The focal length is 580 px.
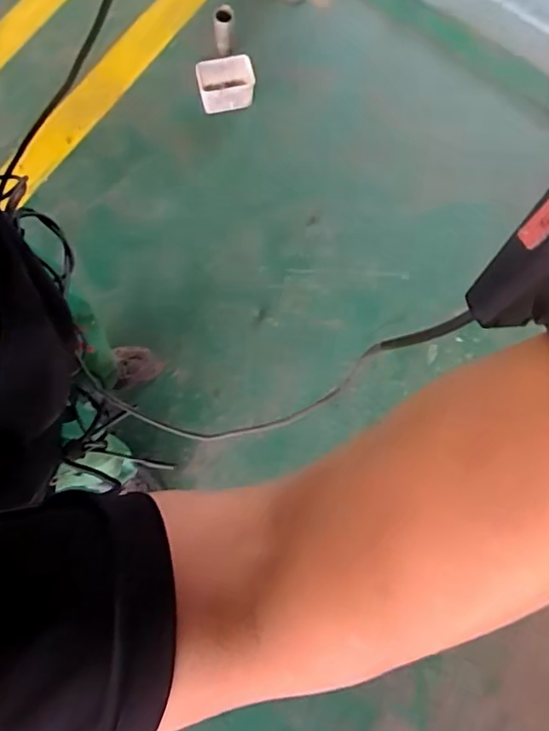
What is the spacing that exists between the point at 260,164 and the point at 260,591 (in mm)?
1627

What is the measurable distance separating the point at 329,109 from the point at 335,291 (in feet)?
1.987

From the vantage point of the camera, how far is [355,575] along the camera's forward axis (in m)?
0.182

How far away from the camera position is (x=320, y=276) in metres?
1.603

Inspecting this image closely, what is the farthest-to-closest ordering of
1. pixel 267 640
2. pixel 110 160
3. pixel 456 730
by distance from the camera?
1. pixel 110 160
2. pixel 456 730
3. pixel 267 640

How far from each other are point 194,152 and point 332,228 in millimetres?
454

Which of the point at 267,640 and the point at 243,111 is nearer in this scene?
the point at 267,640

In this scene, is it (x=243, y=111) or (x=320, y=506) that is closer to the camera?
(x=320, y=506)

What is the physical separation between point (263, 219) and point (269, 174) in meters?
0.150

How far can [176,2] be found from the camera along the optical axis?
5.914 ft

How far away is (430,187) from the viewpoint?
1663 millimetres

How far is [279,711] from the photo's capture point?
60.30 inches

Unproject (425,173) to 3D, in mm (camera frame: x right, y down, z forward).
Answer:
(440, -559, 1680)

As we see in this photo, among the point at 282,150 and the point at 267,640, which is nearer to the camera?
the point at 267,640

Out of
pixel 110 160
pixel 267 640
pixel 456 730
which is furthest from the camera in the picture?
pixel 110 160

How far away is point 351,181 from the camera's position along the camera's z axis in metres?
1.693

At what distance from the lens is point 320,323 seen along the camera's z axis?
1.581 metres

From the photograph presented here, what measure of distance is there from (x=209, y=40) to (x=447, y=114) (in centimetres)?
73.0

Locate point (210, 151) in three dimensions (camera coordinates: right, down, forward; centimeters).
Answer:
(-18.4, -62.1, 167.1)

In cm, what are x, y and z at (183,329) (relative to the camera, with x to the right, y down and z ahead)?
(-25.3, -10.1, 161.0)

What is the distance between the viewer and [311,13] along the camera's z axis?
179.1 cm

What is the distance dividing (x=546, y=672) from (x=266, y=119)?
1.710 metres

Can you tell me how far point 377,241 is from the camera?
5.311 ft
